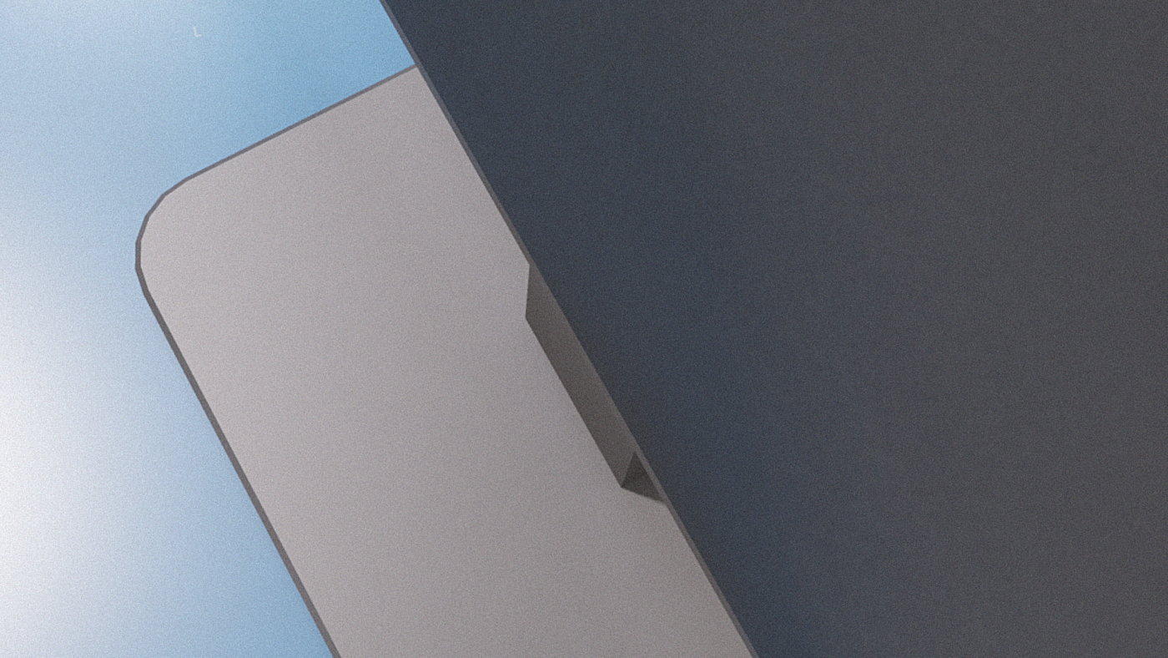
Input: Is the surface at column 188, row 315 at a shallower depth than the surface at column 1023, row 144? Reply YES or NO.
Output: NO
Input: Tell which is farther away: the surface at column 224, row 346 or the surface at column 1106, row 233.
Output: The surface at column 224, row 346
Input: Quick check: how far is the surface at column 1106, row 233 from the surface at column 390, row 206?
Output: 16.8 in
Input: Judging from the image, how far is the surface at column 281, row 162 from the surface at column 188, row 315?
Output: 2.0 in
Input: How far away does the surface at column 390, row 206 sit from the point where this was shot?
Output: 23.6 in
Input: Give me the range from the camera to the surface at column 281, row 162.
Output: 23.7 in
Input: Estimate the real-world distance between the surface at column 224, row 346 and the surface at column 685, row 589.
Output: 5.7 in
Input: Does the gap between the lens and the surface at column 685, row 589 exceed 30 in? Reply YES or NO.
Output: NO
